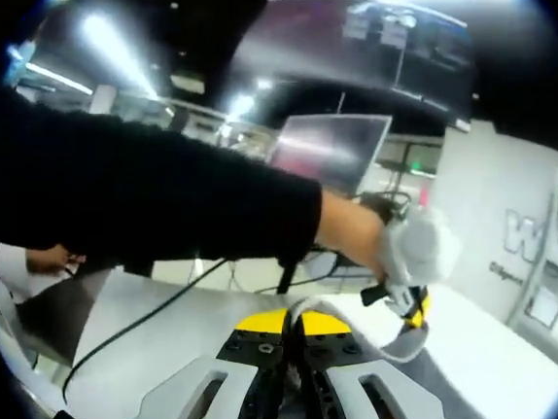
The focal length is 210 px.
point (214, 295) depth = 31 cm
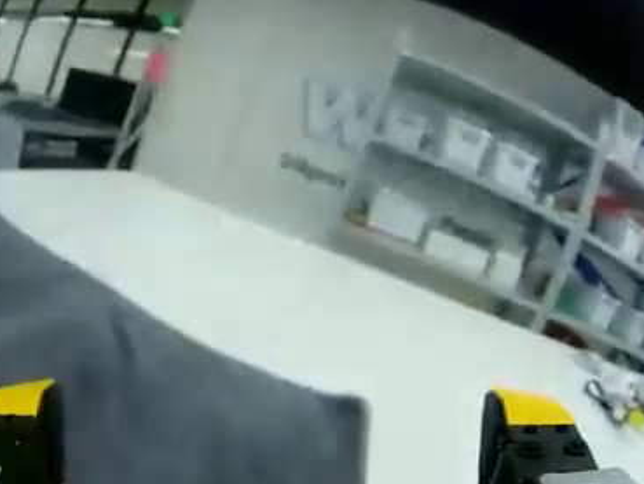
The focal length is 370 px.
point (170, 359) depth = 33 cm
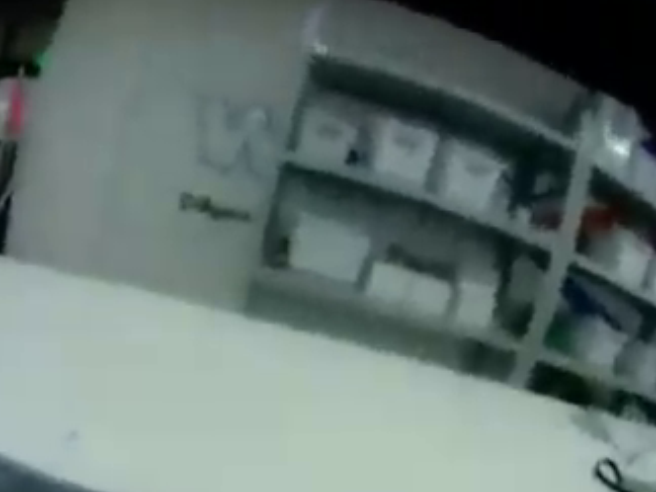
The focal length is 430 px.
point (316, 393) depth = 60 cm
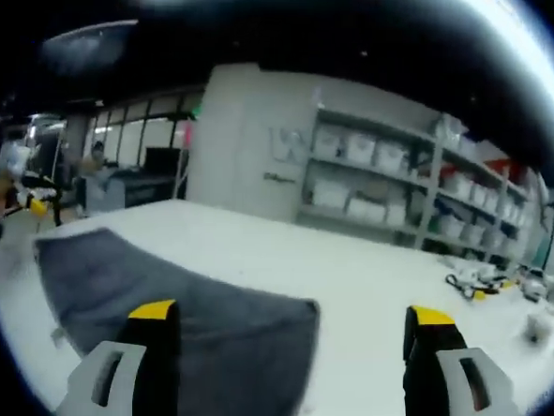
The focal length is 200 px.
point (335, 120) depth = 246 cm
